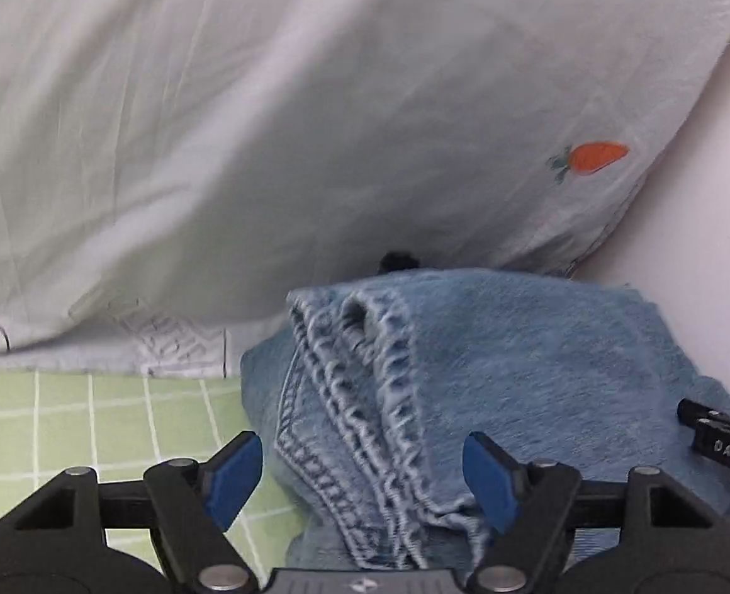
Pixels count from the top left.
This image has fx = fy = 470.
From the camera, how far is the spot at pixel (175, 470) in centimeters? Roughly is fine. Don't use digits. nine centimetres
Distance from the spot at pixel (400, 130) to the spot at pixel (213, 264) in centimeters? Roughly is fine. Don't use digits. thirteen centimetres
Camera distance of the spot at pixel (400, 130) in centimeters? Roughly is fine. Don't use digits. twenty-five centimetres
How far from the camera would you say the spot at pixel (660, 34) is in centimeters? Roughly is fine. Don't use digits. twenty-four centimetres
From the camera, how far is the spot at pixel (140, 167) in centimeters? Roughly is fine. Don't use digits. twenty-two centimetres
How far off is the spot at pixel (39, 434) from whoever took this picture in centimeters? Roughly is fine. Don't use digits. twenty-two centimetres
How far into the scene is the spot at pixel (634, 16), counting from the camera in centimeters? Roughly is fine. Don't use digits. twenty-two centimetres
